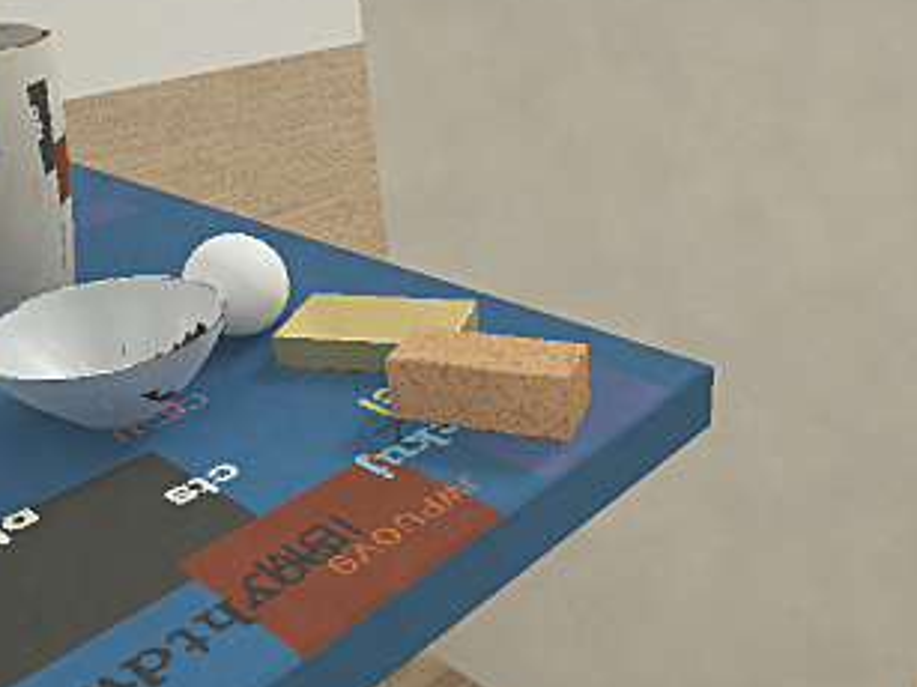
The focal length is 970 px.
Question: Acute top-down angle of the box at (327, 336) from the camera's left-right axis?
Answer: About 15 degrees

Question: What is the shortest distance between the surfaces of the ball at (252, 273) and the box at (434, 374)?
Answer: About 8 cm

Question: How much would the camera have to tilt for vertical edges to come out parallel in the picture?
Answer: About 26 degrees

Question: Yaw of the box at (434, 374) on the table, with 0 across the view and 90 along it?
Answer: About 21 degrees

